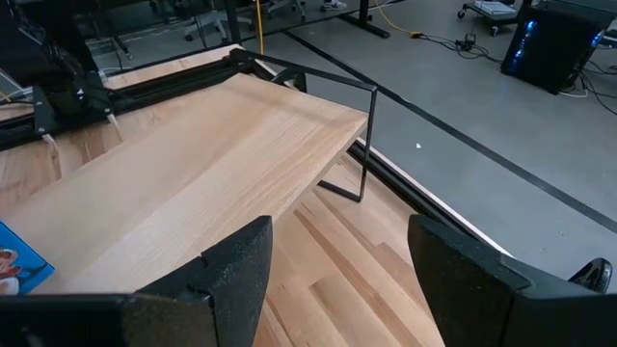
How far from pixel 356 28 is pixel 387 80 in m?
1.13

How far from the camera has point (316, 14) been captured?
134.56 inches

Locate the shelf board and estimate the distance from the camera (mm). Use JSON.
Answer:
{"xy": [193, 154], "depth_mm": 305}

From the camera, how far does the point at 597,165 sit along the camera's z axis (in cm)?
170.7

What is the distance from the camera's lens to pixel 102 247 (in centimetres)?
23.1

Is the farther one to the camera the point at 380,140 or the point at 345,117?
the point at 380,140

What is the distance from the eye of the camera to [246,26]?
3199 millimetres

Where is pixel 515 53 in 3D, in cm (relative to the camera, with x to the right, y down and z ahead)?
(151.3, -91.4, 234.8)

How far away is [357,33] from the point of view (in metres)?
3.15

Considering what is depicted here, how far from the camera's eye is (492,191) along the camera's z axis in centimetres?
158.7

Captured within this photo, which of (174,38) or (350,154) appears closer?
(350,154)

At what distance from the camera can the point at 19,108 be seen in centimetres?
63.7

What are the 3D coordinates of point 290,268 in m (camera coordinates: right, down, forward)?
(-0.031, 0.115, 0.379)

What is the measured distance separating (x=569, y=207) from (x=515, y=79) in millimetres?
1317

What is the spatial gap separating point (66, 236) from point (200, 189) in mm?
104

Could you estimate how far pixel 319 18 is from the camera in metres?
3.39

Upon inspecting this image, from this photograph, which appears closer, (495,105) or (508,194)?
(508,194)

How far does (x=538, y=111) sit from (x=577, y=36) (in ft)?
1.69
